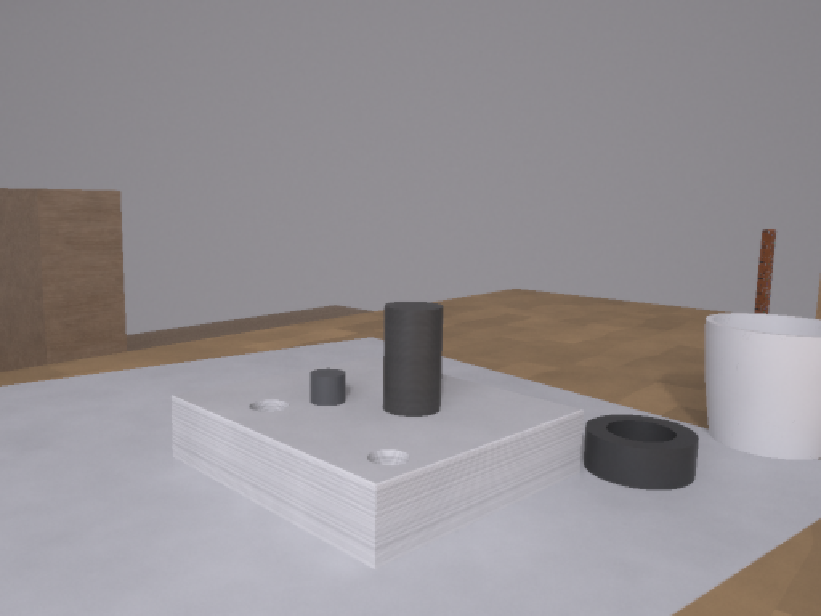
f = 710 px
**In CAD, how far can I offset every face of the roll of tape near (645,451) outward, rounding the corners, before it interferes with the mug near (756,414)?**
3.9cm.

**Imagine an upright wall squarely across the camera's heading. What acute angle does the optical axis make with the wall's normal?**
9 degrees.

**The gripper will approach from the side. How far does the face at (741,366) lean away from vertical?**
5 degrees.

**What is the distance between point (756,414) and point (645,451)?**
8.4cm.

